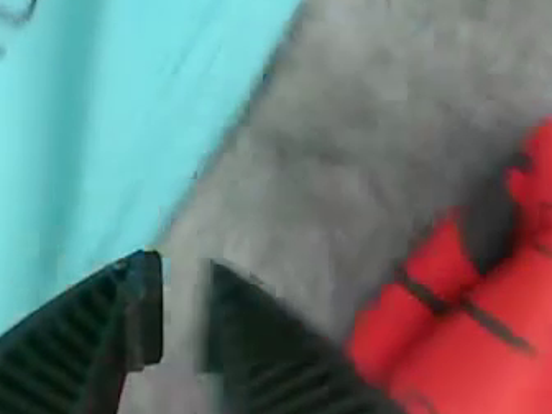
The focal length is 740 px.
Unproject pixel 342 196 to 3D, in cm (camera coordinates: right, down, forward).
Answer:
(1.9, -0.3, 21.5)

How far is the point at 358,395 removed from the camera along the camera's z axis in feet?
0.325

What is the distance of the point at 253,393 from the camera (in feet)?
0.323

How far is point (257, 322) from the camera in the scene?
0.115 metres

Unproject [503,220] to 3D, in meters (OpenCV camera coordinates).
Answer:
(0.063, 0.003, 0.217)

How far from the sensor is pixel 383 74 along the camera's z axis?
209 mm

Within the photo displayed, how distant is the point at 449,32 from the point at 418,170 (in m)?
0.040

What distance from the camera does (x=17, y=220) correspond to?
18.8 cm

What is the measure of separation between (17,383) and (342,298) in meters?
0.138

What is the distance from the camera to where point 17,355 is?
100mm

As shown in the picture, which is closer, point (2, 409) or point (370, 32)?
point (2, 409)

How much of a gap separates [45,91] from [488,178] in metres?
0.129

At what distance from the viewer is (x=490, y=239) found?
0.216 m

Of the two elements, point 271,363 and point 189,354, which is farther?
point 189,354

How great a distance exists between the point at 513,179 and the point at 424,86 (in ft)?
0.119

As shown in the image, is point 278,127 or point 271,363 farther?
point 278,127

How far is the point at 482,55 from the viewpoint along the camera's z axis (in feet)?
0.708

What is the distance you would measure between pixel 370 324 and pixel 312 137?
5.5 centimetres

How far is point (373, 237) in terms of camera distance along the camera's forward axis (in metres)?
0.221

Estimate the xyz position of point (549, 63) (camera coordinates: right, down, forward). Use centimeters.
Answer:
(7.8, -4.2, 22.3)
